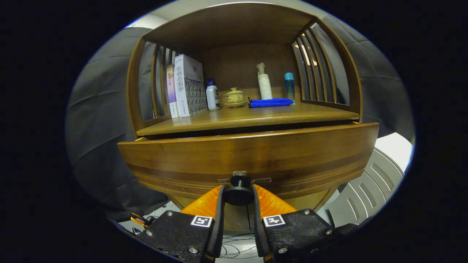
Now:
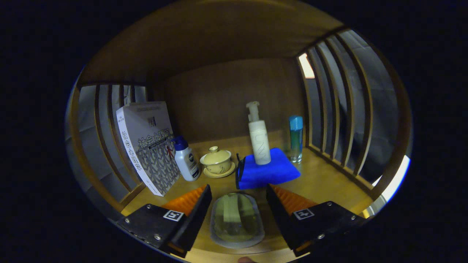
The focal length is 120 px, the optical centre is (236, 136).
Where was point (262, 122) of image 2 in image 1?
[266, 74]
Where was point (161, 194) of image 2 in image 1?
[190, 114]
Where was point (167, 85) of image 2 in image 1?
[201, 55]
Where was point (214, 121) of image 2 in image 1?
[233, 78]
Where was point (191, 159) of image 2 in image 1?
[217, 93]
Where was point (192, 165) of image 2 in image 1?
[216, 98]
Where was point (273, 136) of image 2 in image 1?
[275, 90]
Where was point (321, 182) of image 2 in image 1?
[308, 107]
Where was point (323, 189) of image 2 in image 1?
[309, 107]
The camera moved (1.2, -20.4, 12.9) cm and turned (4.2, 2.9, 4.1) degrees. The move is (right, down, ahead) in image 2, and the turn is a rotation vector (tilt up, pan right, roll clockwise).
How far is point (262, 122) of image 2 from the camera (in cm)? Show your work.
Same point in image 1: (266, 74)
Lens distortion: too large to triangulate
Depth ≈ 28.5 cm
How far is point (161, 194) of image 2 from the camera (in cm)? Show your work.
Same point in image 1: (190, 114)
Lens distortion: too large to triangulate
Depth ≈ 21.0 cm
